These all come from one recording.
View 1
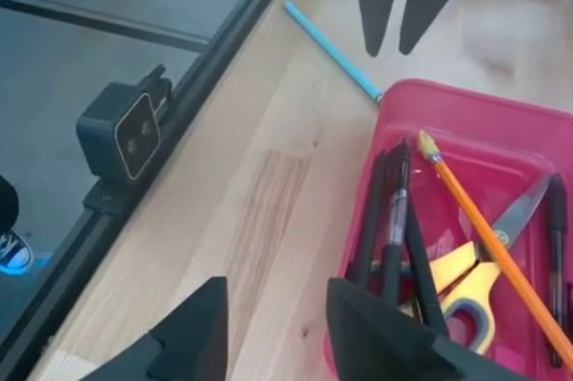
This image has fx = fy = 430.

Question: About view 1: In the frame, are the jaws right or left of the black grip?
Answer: left

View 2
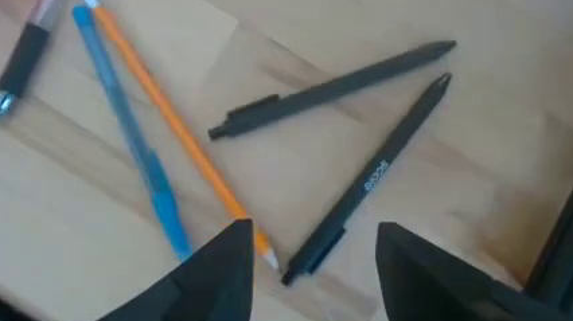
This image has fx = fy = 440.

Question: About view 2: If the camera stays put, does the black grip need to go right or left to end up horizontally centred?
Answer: right

